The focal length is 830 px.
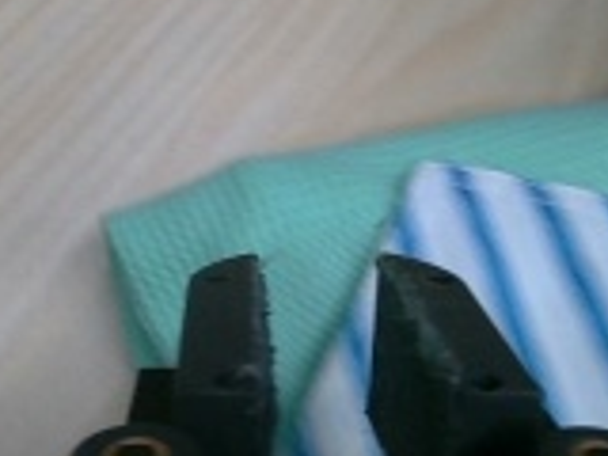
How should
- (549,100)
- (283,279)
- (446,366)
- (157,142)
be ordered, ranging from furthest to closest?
(549,100)
(157,142)
(283,279)
(446,366)

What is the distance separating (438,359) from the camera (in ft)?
0.265

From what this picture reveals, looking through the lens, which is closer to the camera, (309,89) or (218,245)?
(218,245)

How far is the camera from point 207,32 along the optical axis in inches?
7.48

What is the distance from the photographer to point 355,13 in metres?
0.200

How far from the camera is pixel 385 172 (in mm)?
169

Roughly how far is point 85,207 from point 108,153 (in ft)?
0.044

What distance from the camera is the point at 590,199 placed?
168mm

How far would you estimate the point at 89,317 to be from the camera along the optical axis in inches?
6.10

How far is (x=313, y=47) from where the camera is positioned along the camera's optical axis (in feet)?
0.634

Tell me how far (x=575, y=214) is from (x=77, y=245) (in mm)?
98

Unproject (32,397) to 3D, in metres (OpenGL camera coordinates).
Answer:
(-0.050, -0.031, -0.146)

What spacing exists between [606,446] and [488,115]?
0.408 feet

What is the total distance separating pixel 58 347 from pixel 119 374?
0.013 meters

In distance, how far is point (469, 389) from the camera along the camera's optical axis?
0.246 feet

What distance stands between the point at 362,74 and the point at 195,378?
0.127 meters

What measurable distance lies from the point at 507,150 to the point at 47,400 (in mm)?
106

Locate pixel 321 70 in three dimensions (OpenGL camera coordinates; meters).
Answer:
(0.003, 0.036, -0.191)

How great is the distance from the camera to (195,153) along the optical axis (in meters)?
0.175

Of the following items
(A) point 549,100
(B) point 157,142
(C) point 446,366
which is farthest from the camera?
(A) point 549,100

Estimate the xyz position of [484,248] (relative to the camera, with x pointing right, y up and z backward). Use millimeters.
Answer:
(34, -4, -160)

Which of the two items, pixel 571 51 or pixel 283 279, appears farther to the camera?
pixel 571 51
